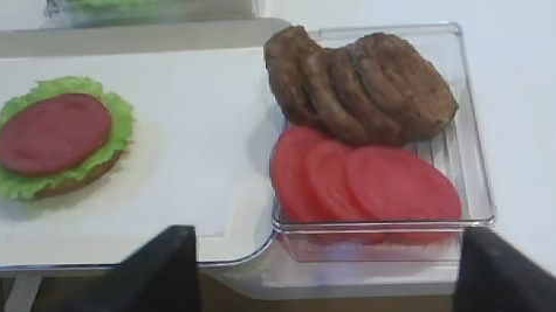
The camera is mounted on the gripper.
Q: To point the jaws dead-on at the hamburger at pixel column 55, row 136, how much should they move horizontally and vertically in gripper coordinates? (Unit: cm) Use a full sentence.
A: The in-plane displacement from the gripper axis to the hamburger at pixel column 55, row 136 amounts to 20.1 centimeters left and 7.8 centimeters down.
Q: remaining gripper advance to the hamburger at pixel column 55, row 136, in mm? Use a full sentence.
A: The along-axis distance from the fingertips to the hamburger at pixel column 55, row 136 works out to 296 millimeters.
